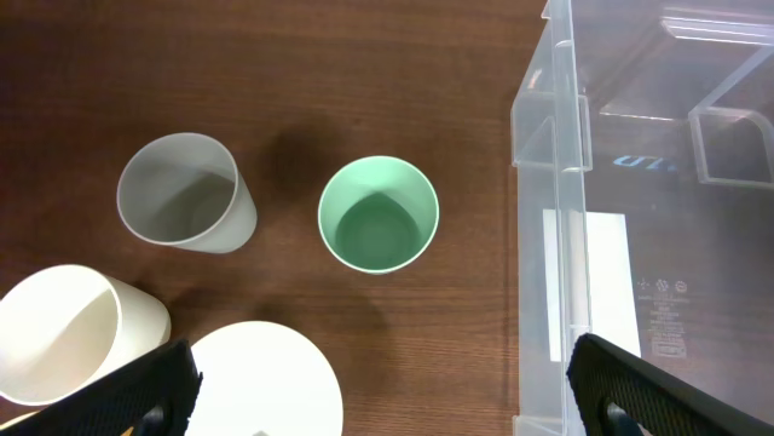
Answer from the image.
What is the forward (approach-axis) distance from the jaw tips to the green cup at (377,213)? Use cm. Leave out the unit.
22.9
how far sideways is the white plate at (270,394) from the tool tip
Use cm.
left 8.8
how far till the fingertips are even with the white plate at (270,394)
Use cm. Leave out the unit.
13.5
